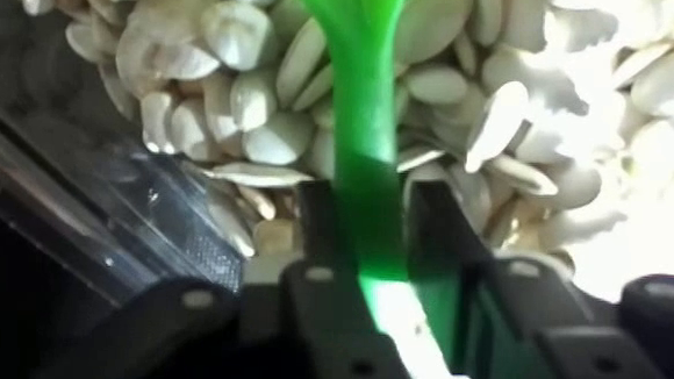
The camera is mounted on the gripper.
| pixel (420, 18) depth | 17.5 centimetres |
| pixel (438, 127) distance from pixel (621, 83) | 4.0 centimetres |
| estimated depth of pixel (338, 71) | 15.8 centimetres |
